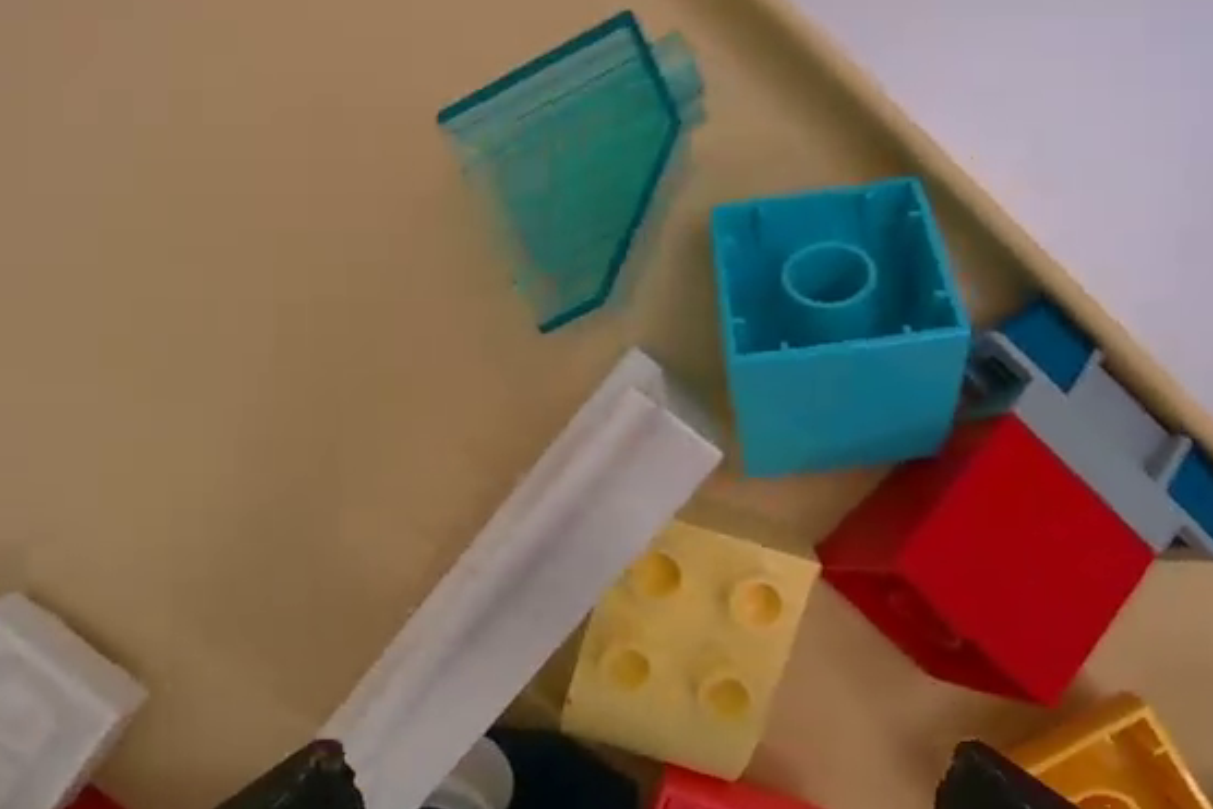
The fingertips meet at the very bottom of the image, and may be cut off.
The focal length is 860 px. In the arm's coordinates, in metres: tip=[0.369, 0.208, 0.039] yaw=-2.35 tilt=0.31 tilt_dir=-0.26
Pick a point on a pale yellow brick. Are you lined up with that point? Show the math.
Pale yellow brick: at (690, 646)
Where the gripper would land: (686, 649)
Error right in the picture ≈ 0.000 m
Error up in the picture ≈ 0.000 m
Picture right, in the arm's axes = (cos(yaw), sin(yaw)) = (cos(-2.35), sin(-2.35)) = (-0.703, -0.711)
Picture up, in the arm's axes = (-sin(yaw), cos(yaw)) = (0.711, -0.703)
Move = error right × picture right + error up × picture up = 0.000 × (-0.703, -0.711) + 0.000 × (0.711, -0.703) = (0.000, 0.000) m
Target = tip + move = (0.369, 0.208) + (0.000, 0.000) = (0.369, 0.208) m
Length of the move = √(0.000² + 0.000²) = 0.000 m
Lined up (within 0.02 m)? 0.000 < 0.02, so yes
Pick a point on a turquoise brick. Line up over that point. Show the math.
Turquoise brick: at (836, 321)
Where the gripper would land: (686, 649)
Error right in the picture ≈ 0.022 m
Error up in the picture ≈ 0.051 m
Picture right, in the arm's axes = (cos(yaw), sin(yaw)) = (cos(-2.35), sin(-2.35)) = (-0.703, -0.711)
Picture up, in the arm's axes = (-sin(yaw), cos(yaw)) = (0.711, -0.703)
Move = error right × picture right + error up × picture up = 0.022 × (-0.703, -0.711) + 0.051 × (0.711, -0.703) = (0.021, -0.051) m
Target = tip + move = (0.369, 0.208) + (0.021, -0.051) = (0.390, 0.157) m
Length of the move = √(0.021² + (-0.051)²) = 0.055 m
Lined up already (within 0.02 m)? 0.055 ≥ 0.02, so no
